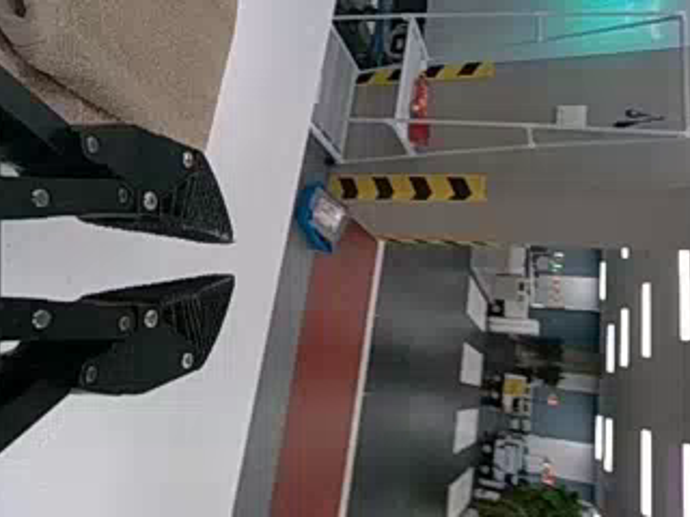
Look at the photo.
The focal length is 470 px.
Q: Give the depth of the towel at 143,65 relative to the camera. A rough figure will do.
A: About 1 ft
Q: please estimate depth for point 302,76
A rough figure will do.
A: About 2 ft
Q: Depth check: which is nearer the camera, point 503,100 or point 132,246?
A: Point 132,246
Q: Tell me how far into the scene point 484,345 sits, measured from the camera. A rough figure will do.
A: About 26 ft
